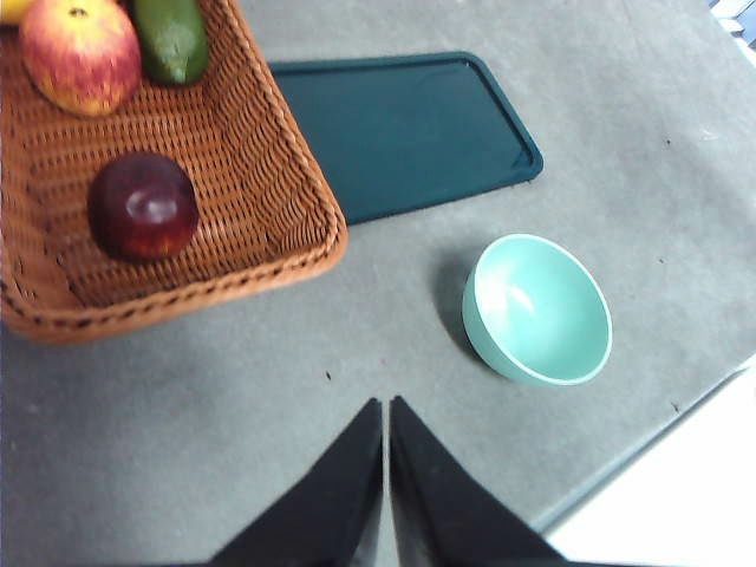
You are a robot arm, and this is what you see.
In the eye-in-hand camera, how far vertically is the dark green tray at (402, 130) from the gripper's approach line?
up: 3.0 centimetres

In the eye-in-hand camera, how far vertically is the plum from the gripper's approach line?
up: 0.7 centimetres

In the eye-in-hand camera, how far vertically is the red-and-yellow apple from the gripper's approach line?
up: 8.8 centimetres

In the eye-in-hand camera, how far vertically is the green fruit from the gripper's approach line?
up: 10.1 centimetres

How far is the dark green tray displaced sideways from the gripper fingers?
right: 1.3 centimetres

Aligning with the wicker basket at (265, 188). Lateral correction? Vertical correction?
left: 8.9 centimetres, up: 0.0 centimetres

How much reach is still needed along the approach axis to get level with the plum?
about 19.5 centimetres

